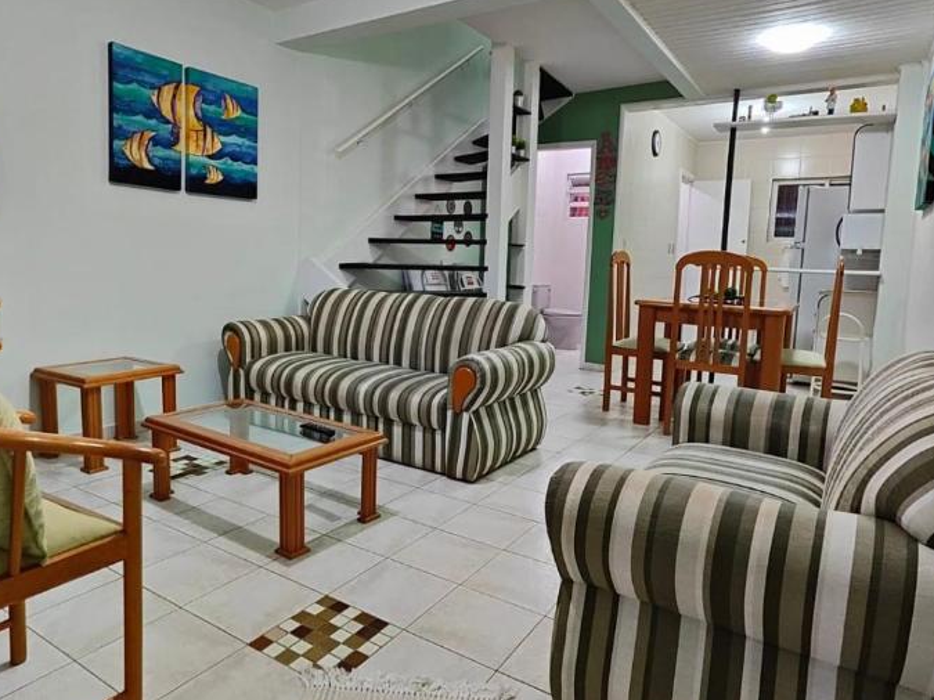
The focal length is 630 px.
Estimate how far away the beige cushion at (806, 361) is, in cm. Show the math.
Endpoints: (782, 360), (825, 358)
Real size ≈ 24.4 cm
Apparent size = √((825 − 782)² + (360 − 358)²) = 43 px
Depth = focal length × real size / apparent size = 630 × 24.4 / 43 = 357.5 cm
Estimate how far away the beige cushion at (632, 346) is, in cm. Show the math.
Endpoints: (611, 345), (669, 346)
Real size ≈ 37.3 cm
Apparent size = √((669 − 611)² + (346 − 345)²) = 58 px
Depth = focal length × real size / apparent size = 630 × 37.3 / 58 = 405.2 cm
